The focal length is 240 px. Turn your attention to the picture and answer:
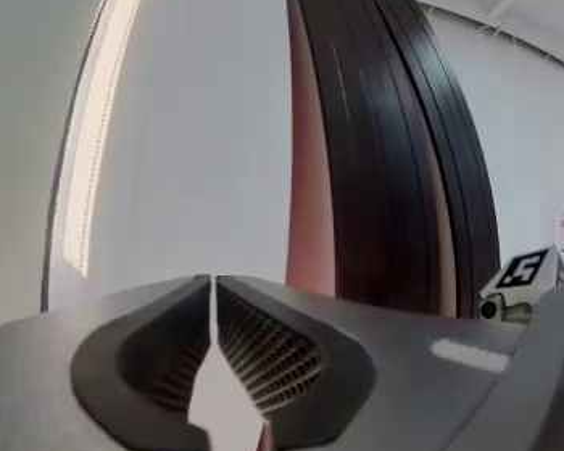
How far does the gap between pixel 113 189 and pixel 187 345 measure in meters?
0.20

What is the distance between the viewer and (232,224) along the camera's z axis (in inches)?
9.11

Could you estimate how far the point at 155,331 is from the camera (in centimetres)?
7.1

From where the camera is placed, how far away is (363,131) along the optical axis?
0.41 m

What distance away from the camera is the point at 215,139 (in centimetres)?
22.4

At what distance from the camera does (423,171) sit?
0.44 metres

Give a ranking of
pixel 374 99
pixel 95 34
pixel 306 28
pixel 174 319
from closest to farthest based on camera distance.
pixel 174 319, pixel 95 34, pixel 306 28, pixel 374 99

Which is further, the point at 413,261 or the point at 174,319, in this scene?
the point at 413,261

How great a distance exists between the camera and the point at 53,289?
206 millimetres

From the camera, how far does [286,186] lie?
0.24m

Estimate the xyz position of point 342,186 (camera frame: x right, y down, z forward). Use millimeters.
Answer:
(76, -47, 309)

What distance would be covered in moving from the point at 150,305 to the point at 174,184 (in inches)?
6.71

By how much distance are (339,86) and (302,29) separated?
99 mm

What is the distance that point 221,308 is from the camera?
0.348 ft

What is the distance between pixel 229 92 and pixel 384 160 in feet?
1.00

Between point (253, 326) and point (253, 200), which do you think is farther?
point (253, 200)

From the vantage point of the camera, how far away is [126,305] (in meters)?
0.07

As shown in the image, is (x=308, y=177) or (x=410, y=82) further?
(x=410, y=82)

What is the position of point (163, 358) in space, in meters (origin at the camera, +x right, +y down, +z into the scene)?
(-0.037, 0.049, 0.077)

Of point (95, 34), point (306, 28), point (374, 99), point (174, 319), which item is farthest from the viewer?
point (374, 99)

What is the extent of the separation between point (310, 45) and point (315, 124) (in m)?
0.11

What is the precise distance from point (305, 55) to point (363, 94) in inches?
6.86

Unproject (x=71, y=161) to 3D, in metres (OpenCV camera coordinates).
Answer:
(-0.234, -0.061, 0.199)
